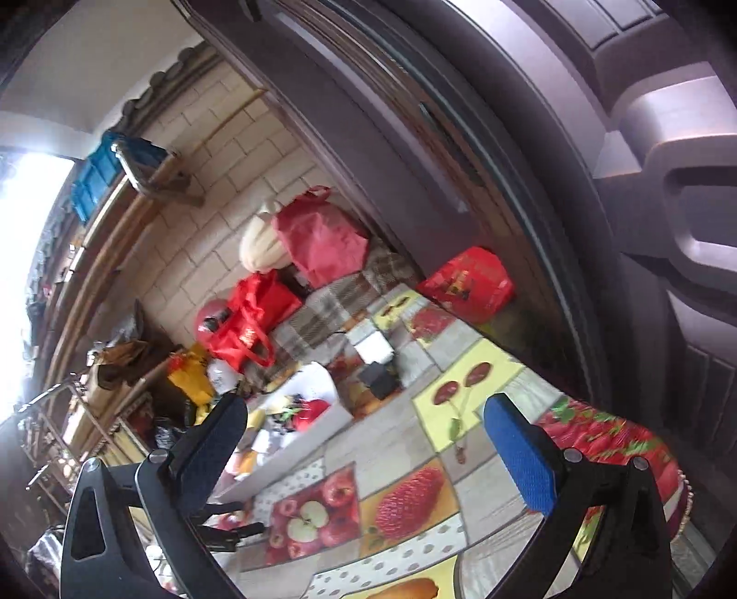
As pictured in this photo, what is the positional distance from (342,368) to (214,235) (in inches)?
38.71

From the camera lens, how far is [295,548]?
0.797ft

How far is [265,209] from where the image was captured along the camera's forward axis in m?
0.986

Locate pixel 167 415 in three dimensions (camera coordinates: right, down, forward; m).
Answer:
(-1.020, 0.535, 1.128)

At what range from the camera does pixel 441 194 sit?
0.783 meters

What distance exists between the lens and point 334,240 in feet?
2.877

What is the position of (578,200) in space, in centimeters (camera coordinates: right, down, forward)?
(26.3, -13.8, 25.8)

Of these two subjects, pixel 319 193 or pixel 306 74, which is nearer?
pixel 306 74

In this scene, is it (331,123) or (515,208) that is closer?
(515,208)

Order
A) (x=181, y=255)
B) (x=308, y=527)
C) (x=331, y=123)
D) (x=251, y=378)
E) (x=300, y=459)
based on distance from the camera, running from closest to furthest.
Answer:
1. (x=308, y=527)
2. (x=300, y=459)
3. (x=331, y=123)
4. (x=251, y=378)
5. (x=181, y=255)

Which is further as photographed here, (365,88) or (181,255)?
(181,255)

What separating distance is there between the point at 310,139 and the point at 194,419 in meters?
1.314

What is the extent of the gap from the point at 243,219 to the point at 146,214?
46.7 cm

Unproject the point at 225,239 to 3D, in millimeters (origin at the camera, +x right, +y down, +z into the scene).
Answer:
(-663, -340, 1192)

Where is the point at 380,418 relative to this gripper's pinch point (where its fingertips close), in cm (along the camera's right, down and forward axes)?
(2.0, 11.9, 26.6)

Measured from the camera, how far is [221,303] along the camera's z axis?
1.116m

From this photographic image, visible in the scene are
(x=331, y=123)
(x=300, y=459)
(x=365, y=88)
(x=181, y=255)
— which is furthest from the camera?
(x=181, y=255)

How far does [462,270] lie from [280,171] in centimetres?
91.0

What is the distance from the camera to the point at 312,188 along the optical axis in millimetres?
1094

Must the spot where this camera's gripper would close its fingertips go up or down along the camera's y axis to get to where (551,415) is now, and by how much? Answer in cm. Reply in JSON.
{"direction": "down", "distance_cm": 5.6}

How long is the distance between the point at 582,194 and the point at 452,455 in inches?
13.21

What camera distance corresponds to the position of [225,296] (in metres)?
1.147

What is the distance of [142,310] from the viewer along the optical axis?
121.9cm

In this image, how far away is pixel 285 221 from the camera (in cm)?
88.6

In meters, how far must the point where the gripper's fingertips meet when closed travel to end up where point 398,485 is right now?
0.201

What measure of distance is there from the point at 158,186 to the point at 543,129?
1098 mm

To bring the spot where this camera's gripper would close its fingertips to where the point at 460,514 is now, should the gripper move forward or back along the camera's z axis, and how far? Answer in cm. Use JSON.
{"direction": "forward", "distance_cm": 5.5}
